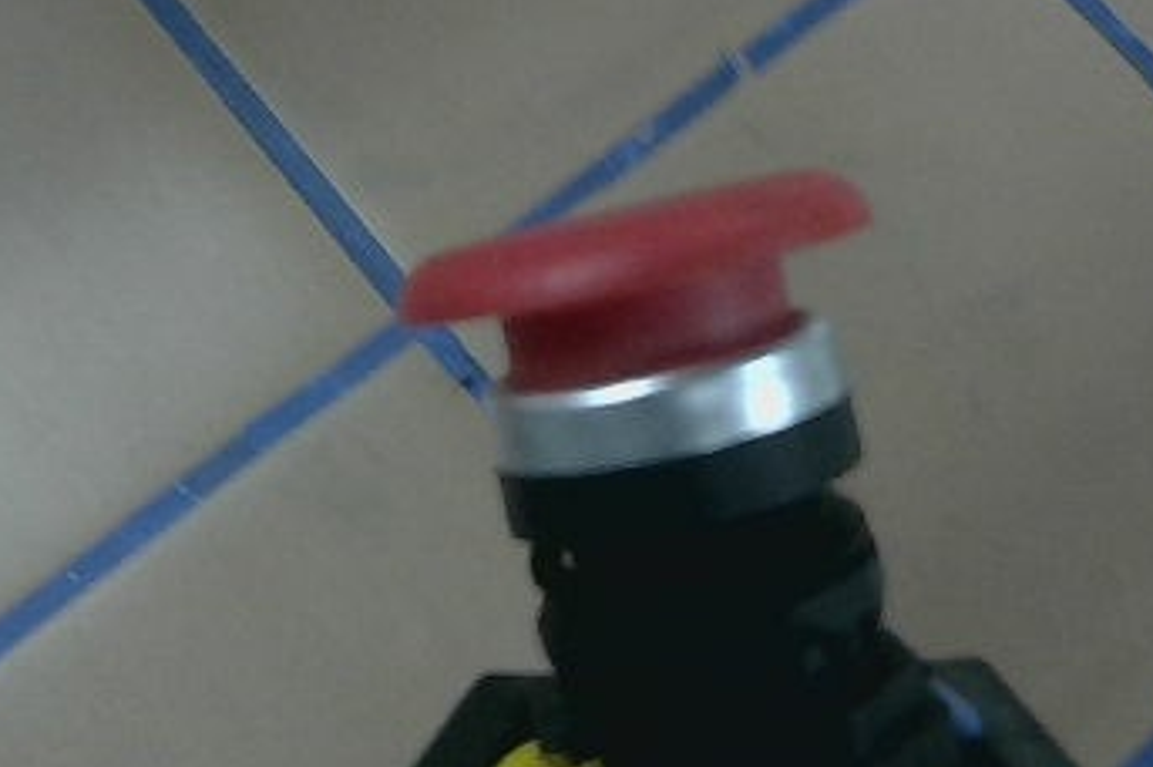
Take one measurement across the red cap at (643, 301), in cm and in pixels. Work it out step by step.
True size ~ 1.4 cm
Edge pixels: (623, 209), (658, 366)
Size in pixels = sqrt((658 - 623)**2 + (366 - 209)**2) = 161 px
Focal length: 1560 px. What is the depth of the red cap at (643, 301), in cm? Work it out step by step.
Distance from the camera = focal length * true size / size in pixels = 1560 * 1.4 / 161 = 13.6 cm
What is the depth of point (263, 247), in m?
0.48
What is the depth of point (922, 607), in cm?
46.0
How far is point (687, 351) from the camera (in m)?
0.14
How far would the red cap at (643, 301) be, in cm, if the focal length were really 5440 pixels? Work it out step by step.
Distance from the camera = focal length * true size / size in pixels = 5440 * 1.4 / 161 = 47.3 cm
